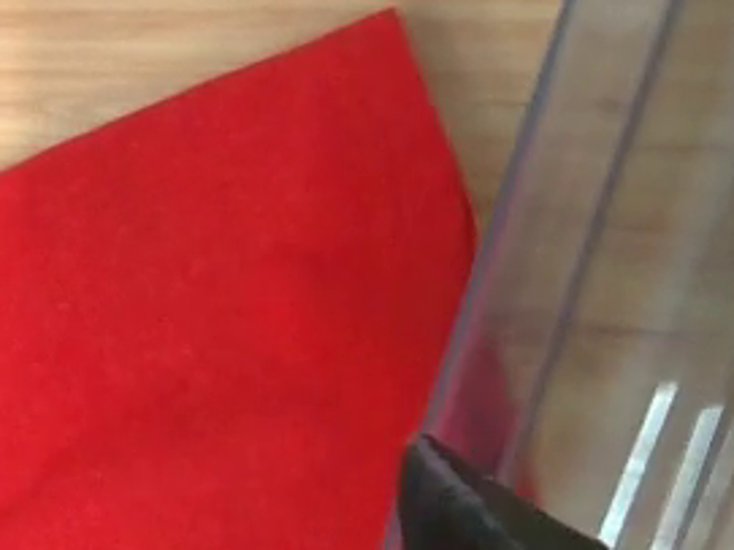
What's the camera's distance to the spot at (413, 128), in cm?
24.0 centimetres

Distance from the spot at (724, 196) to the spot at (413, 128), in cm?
6.7 centimetres

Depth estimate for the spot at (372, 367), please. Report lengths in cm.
24.5 centimetres

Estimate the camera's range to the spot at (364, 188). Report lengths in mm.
242 millimetres

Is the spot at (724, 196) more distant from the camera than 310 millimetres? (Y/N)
N

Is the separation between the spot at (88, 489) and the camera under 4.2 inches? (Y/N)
N

